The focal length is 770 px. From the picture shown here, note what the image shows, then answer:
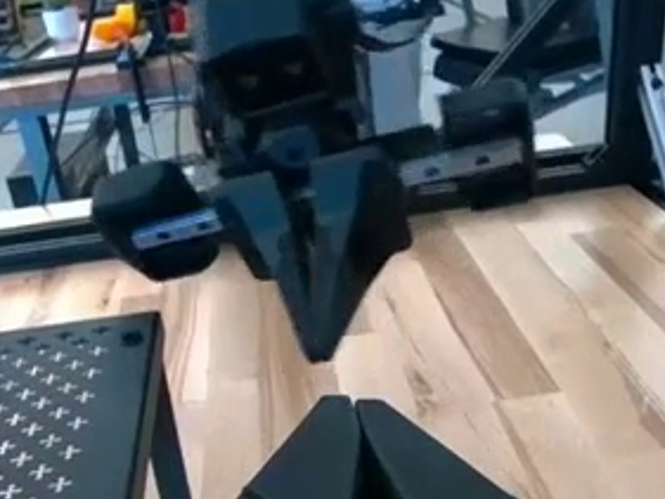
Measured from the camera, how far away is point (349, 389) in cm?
49.4

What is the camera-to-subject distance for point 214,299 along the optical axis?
634mm

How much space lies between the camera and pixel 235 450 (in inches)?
17.59

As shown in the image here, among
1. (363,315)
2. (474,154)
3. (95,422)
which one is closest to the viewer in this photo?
(95,422)

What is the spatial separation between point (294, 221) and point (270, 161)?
0.029 m

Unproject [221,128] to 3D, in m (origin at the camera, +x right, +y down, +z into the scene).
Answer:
(-0.048, -0.051, 0.329)

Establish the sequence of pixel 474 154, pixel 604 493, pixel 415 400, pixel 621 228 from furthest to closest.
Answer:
pixel 621 228, pixel 415 400, pixel 604 493, pixel 474 154

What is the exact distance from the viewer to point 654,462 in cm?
40.3

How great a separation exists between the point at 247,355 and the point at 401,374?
11.4 centimetres

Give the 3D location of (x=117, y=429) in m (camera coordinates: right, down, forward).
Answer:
(-0.071, 0.059, 0.245)

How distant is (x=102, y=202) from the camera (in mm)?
324

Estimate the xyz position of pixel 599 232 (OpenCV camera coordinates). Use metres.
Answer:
(0.227, -0.013, 0.674)

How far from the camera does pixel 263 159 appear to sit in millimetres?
320

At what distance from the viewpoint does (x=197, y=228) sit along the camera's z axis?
0.340 metres

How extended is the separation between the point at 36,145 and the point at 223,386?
4.701 ft

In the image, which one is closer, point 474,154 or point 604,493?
point 474,154

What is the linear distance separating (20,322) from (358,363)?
300 mm

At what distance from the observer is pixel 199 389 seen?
51.1cm

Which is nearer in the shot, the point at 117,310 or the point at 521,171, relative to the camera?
the point at 521,171

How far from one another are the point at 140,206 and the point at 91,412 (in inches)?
4.08

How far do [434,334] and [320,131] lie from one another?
26.0 centimetres

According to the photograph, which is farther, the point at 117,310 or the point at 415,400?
the point at 117,310

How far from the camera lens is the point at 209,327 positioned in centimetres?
58.8
